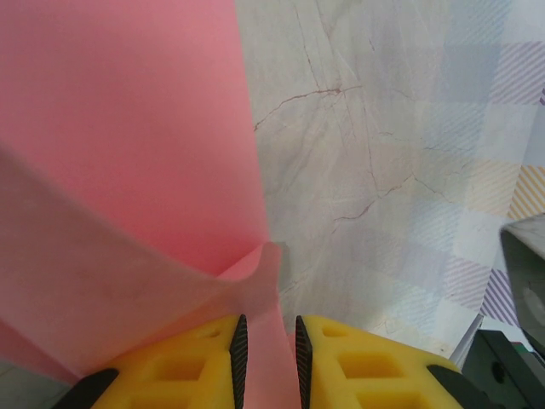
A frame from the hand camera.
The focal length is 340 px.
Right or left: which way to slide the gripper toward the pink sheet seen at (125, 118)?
Left.

